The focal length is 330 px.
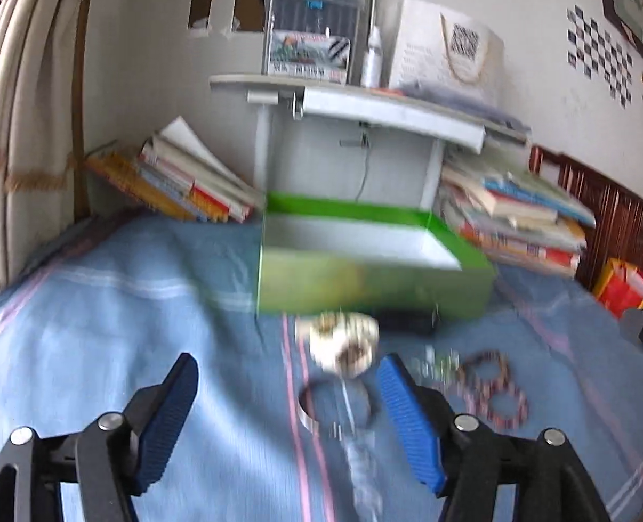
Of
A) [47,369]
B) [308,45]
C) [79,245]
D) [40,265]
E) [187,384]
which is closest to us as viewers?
[187,384]

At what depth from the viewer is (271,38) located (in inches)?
16.10

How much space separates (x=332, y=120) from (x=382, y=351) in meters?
0.485

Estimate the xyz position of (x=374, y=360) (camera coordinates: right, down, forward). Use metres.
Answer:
(0.050, 0.092, 0.294)

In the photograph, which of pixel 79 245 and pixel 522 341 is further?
pixel 79 245

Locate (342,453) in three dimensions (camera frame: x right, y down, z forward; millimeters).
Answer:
(18, 134, 202)

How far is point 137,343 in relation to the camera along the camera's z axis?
0.258m

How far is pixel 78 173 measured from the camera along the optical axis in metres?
0.391

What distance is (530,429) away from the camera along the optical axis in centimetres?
22.9

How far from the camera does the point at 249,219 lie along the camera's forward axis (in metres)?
0.543

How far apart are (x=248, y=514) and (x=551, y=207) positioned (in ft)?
2.015

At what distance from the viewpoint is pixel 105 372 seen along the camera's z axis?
0.721 ft

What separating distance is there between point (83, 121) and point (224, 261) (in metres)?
0.337

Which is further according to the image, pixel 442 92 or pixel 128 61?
pixel 128 61

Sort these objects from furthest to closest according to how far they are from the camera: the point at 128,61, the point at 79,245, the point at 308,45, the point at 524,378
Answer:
the point at 128,61, the point at 308,45, the point at 79,245, the point at 524,378

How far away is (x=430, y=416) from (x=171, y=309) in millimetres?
296

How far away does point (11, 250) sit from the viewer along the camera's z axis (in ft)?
0.874

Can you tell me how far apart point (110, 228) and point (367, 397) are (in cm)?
46.2

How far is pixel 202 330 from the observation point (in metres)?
0.289

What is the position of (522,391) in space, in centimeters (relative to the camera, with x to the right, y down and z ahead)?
(21.0, 13.0, 27.2)

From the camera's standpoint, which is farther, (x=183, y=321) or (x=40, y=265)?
(x=40, y=265)

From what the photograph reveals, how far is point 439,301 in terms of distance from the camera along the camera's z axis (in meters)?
0.353

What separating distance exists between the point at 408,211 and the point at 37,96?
21.96 inches
